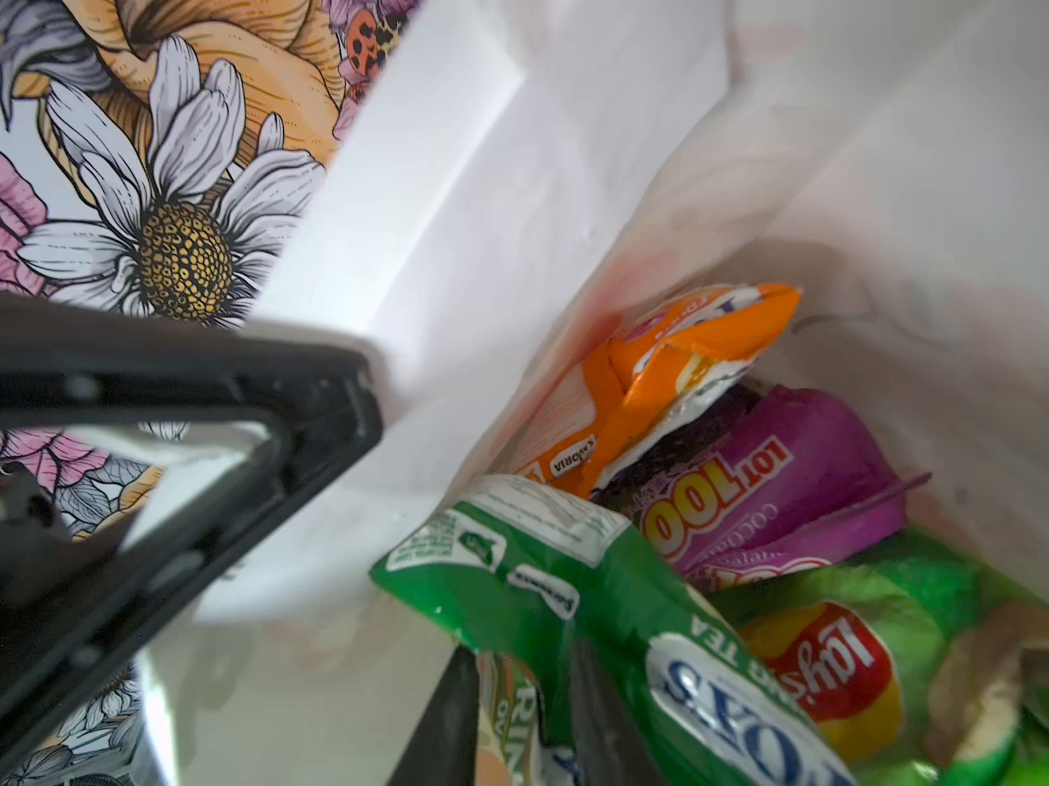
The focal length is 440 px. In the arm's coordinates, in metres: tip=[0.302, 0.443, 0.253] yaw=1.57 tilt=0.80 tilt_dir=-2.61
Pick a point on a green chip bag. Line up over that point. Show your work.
Green chip bag: at (926, 613)
Going straight down, the gripper lands at: (517, 669)
Gap right in the picture ≈ 0.096 m
Gap up in the picture ≈ 0.000 m
Picture right, in the arm's axes = (cos(yaw), sin(yaw)) = (cos(1.57), sin(1.57)) = (0.001, 1.000)
Picture up, in the arm's axes = (-sin(yaw), cos(yaw)) = (-1.000, 0.001)
Move = gap right × picture right + gap up × picture up = 0.096 × (0.001, 1.000) + 0.000 × (-1.000, 0.001) = (0.000, 0.096) m
New position = tip + move = (0.302, 0.443) + (0.000, 0.096) = (0.302, 0.539) m
Distance to move = √(0.000² + 0.096²) = 0.096 m
Lined up before the move (within 0.02 m)? 0.096 ≥ 0.02, so no
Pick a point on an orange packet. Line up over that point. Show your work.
Orange packet: at (674, 361)
Going straight down, the gripper lands at: (517, 669)
Gap right in the picture ≈ 0.031 m
Gap up in the picture ≈ 0.072 m
Picture right, in the arm's axes = (cos(yaw), sin(yaw)) = (cos(1.57), sin(1.57)) = (0.001, 1.000)
Picture up, in the arm's axes = (-sin(yaw), cos(yaw)) = (-1.000, 0.001)
Move = gap right × picture right + gap up × picture up = 0.031 × (0.001, 1.000) + 0.072 × (-1.000, 0.001) = (-0.072, 0.031) m
New position = tip + move = (0.302, 0.443) + (-0.072, 0.031) = (0.230, 0.474) m
Distance to move = √((-0.072)² + 0.031²) = 0.078 m
Lined up before the move (within 0.02 m)? 0.078 ≥ 0.02, so no
